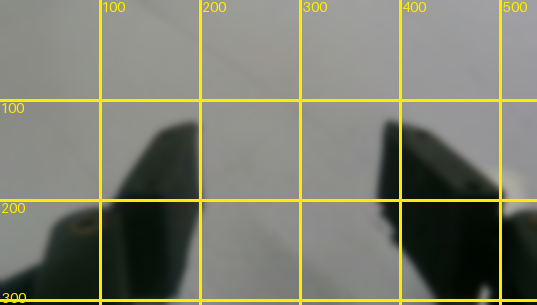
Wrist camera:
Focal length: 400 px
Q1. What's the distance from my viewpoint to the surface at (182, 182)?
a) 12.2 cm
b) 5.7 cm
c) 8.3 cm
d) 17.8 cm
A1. c

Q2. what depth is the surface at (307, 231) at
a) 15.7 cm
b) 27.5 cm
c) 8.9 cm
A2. a

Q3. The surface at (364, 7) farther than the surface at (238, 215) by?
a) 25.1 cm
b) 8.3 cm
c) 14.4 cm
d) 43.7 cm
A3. b

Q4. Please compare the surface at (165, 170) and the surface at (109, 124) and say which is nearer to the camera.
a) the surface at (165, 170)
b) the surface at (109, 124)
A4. a

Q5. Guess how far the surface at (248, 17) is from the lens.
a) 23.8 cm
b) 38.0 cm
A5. a

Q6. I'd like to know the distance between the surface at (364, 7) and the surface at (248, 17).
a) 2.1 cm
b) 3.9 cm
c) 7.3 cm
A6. c

